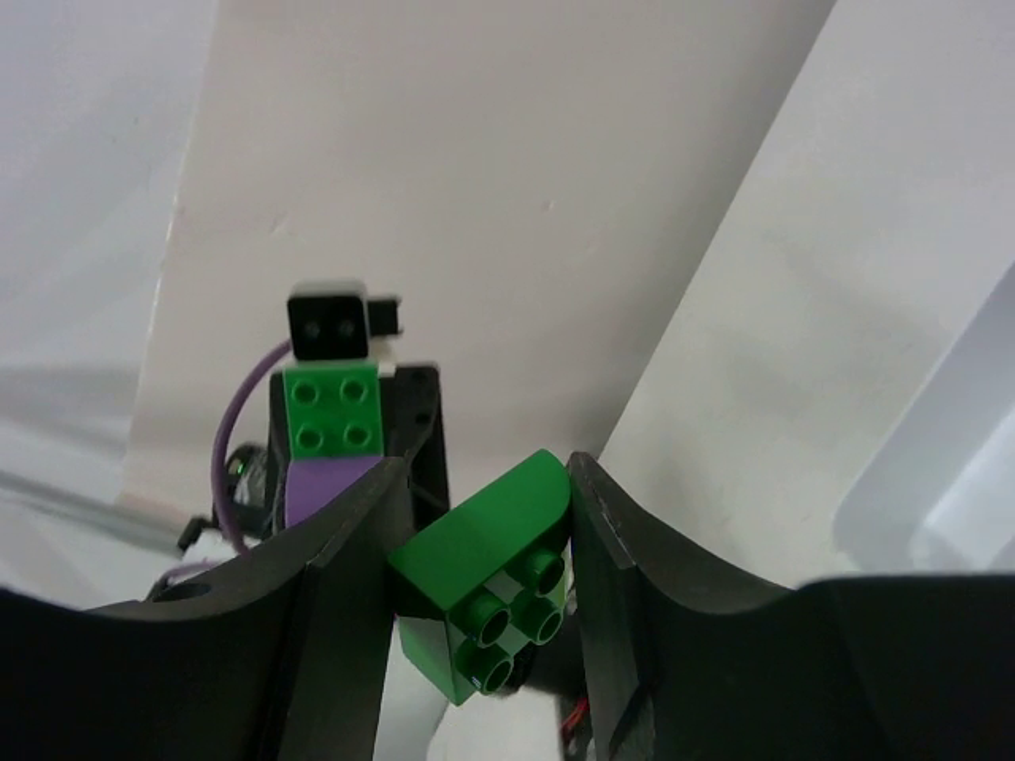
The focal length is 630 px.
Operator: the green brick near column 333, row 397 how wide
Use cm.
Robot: 3.3 cm
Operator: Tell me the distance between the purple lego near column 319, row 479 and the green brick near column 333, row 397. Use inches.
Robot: 1.1 in
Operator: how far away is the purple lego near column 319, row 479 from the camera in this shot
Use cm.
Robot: 21.6 cm
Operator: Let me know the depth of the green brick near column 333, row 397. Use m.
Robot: 0.218 m
